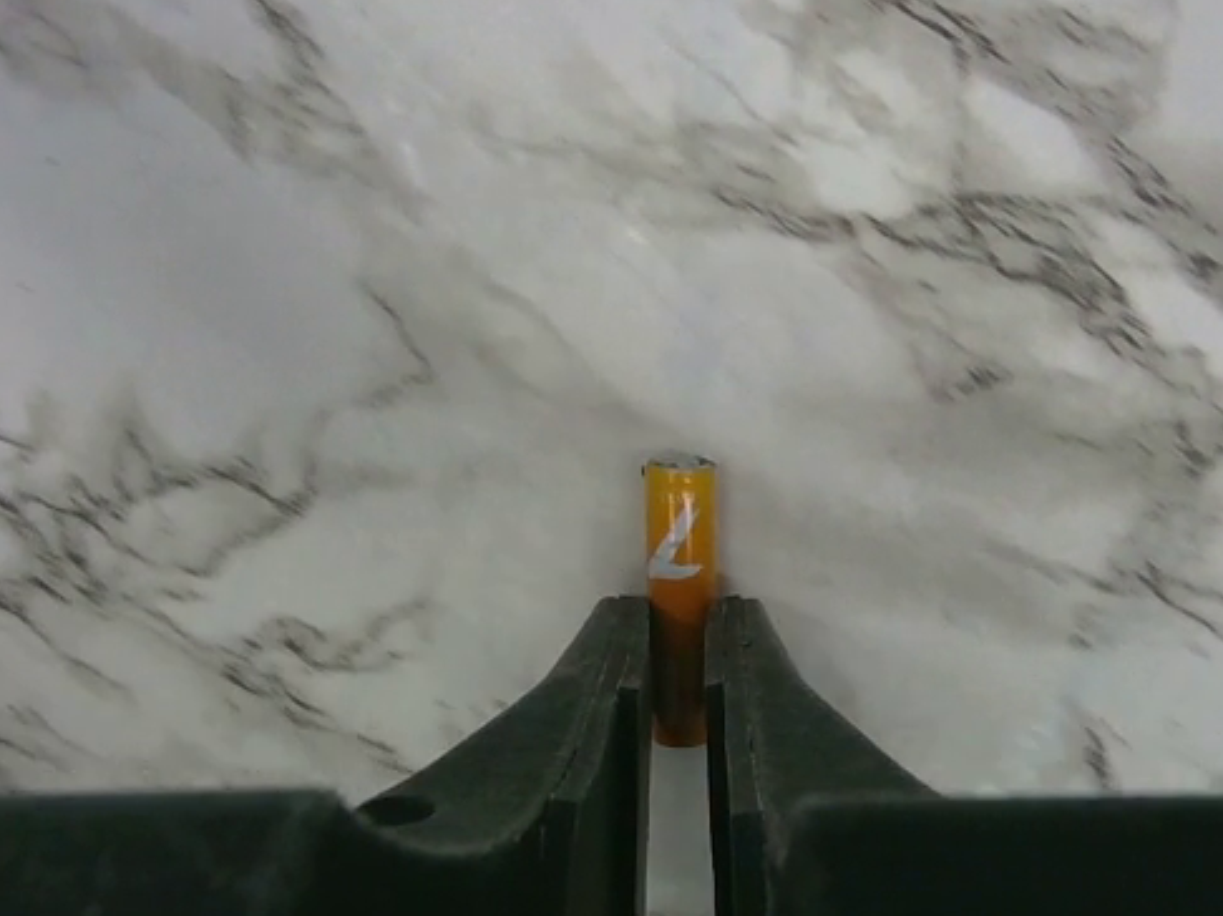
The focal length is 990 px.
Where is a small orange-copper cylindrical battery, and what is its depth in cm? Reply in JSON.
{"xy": [683, 577], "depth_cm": 14.4}
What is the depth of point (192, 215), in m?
0.146
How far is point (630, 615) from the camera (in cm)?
13.2
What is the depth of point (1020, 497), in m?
0.150
